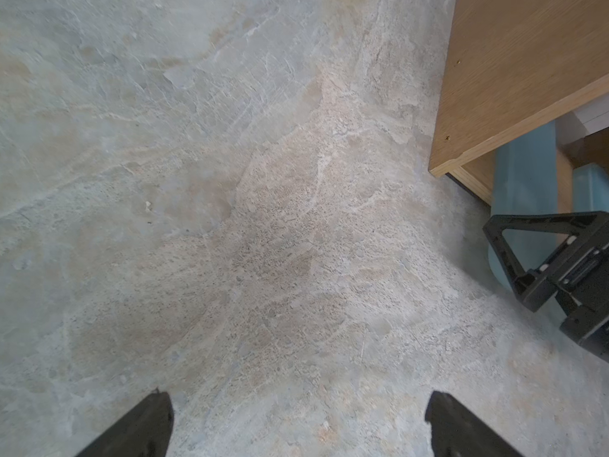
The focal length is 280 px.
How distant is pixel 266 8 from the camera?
21.4 centimetres

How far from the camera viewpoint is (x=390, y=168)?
23.7cm

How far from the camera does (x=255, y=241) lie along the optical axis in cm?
16.9

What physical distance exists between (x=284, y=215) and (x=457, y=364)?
180mm

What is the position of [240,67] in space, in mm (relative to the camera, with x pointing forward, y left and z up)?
(193, 44, 101)

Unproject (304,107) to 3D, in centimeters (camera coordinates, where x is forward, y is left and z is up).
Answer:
(21.0, 0.0, 8.3)

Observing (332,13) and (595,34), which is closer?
(595,34)

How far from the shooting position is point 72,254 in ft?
0.421

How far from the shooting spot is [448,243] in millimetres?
247

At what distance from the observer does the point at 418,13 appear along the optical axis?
1.007ft

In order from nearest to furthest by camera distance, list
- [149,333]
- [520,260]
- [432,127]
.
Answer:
[149,333], [520,260], [432,127]

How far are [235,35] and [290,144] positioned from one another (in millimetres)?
79

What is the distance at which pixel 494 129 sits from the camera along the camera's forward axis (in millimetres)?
210

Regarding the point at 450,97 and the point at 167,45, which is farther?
the point at 450,97

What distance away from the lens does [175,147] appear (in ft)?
0.529

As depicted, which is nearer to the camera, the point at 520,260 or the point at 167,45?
the point at 167,45

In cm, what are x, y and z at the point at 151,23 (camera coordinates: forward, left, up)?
(17.2, 9.2, 11.5)

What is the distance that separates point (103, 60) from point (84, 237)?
93 millimetres

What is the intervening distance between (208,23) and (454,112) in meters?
0.215

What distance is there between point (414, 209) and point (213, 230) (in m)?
0.167

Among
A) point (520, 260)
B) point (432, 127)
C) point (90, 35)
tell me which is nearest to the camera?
point (90, 35)

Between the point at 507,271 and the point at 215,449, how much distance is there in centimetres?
22.6

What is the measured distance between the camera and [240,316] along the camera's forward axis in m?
0.155
